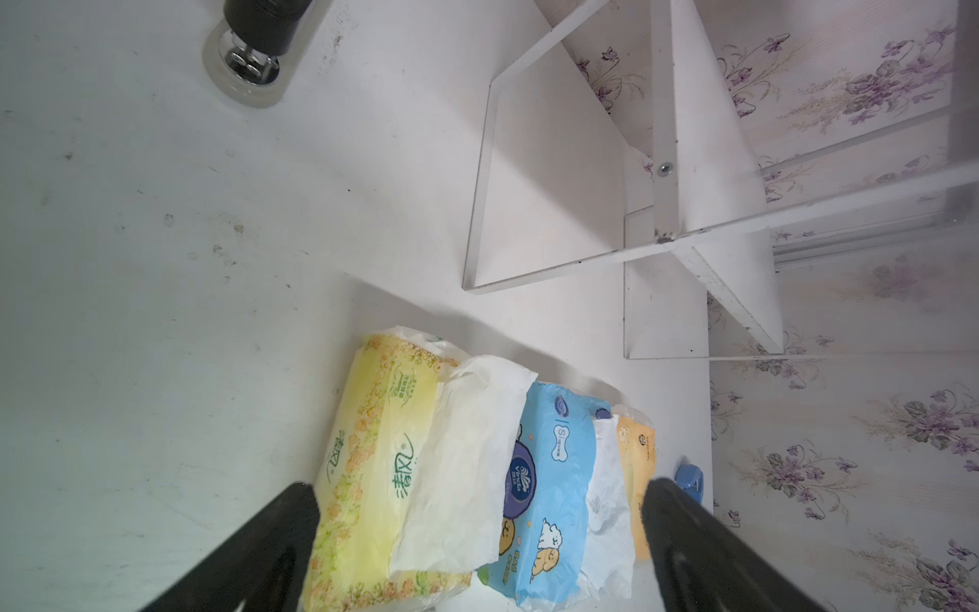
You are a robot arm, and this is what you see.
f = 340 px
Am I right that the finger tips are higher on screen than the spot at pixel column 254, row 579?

Yes.

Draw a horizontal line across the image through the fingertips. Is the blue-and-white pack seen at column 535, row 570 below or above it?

The blue-and-white pack seen at column 535, row 570 appears below the fingertips in the image.

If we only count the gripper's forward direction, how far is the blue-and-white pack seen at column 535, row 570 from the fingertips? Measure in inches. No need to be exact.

The blue-and-white pack seen at column 535, row 570: 3 inches.

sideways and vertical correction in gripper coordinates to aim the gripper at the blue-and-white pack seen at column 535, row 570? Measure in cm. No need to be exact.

The in-plane displacement from the gripper axis to the blue-and-white pack seen at column 535, row 570 amounts to 4 centimetres to the right and 17 centimetres down.

